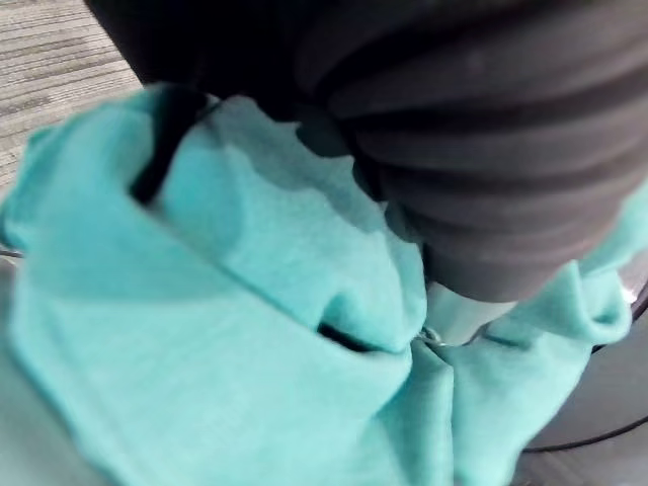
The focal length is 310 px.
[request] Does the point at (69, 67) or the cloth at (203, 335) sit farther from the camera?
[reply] I think the point at (69, 67).
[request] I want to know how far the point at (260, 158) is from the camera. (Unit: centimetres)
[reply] I'd estimate 6 cm.
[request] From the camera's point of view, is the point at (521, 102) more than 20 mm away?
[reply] Yep.
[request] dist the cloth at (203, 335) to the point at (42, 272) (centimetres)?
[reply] Around 3 cm.
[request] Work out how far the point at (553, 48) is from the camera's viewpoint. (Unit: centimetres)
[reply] Roughly 3 cm from the viewpoint.
